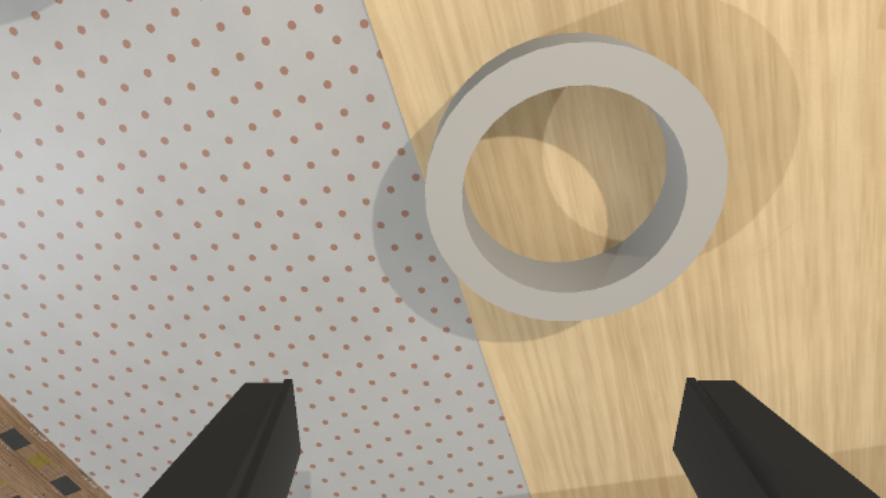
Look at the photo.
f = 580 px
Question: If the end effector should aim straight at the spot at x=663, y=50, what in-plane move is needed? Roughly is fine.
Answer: That's 3 in to the right and 2 in up.

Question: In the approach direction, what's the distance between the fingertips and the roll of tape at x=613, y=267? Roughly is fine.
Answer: 4 in in the pointing direction.

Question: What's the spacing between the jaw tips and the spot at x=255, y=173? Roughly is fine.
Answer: It measures 6 in.

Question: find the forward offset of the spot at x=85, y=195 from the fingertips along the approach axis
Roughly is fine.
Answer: About 5 in along the axis.

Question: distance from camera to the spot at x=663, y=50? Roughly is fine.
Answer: I'd estimate 8 in.

